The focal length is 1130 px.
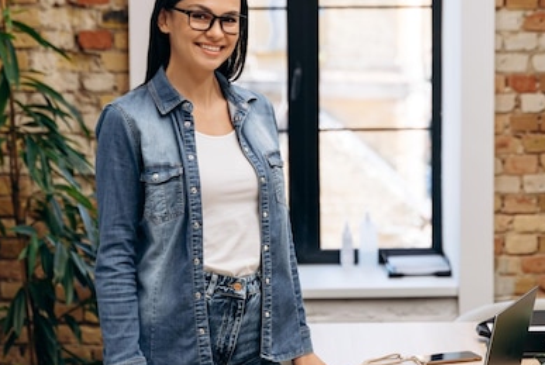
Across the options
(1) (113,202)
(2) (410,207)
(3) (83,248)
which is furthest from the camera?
(2) (410,207)

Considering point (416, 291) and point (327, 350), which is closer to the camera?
point (327, 350)

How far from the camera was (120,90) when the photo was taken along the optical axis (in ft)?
13.8

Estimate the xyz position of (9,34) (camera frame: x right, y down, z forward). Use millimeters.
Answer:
(-873, -491, 3781)

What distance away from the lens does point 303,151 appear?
4.54 meters

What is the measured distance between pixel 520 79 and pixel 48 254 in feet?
5.94

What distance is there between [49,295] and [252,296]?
1.55 metres

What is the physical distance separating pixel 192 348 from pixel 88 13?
82.0 inches

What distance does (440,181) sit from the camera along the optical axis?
456 centimetres

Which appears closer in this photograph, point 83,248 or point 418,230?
point 83,248

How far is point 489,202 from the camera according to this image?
13.6ft

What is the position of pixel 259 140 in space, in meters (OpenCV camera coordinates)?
(-0.03, -0.09, 2.53)

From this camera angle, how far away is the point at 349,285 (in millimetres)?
4199

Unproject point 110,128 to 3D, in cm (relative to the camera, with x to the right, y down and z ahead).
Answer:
(-34, -11, 240)

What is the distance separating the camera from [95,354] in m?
4.28

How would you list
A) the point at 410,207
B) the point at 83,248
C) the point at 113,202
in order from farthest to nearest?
the point at 410,207
the point at 83,248
the point at 113,202

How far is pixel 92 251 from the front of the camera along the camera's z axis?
12.7 ft

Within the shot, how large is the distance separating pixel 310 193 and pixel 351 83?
47 centimetres

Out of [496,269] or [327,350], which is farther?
[496,269]

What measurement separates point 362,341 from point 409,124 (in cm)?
188

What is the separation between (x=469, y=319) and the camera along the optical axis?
10.6 ft

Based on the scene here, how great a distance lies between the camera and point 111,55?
13.8 feet

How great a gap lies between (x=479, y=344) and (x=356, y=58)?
1.96 m
